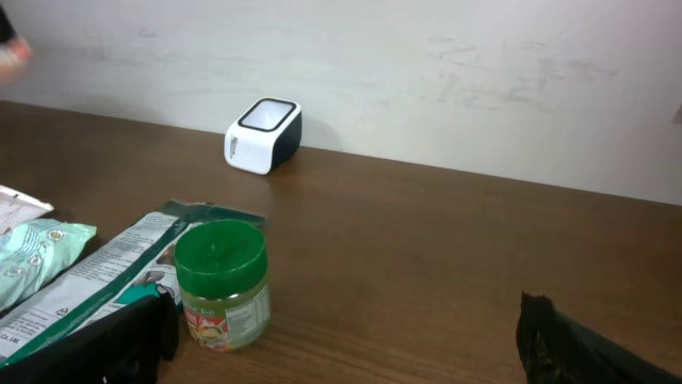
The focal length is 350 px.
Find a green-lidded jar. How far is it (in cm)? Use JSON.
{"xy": [221, 252], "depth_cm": 25.2}
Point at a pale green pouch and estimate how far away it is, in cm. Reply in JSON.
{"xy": [41, 245], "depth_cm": 30.7}
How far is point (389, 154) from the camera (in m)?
0.633
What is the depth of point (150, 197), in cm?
46.8
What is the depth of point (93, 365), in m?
0.068
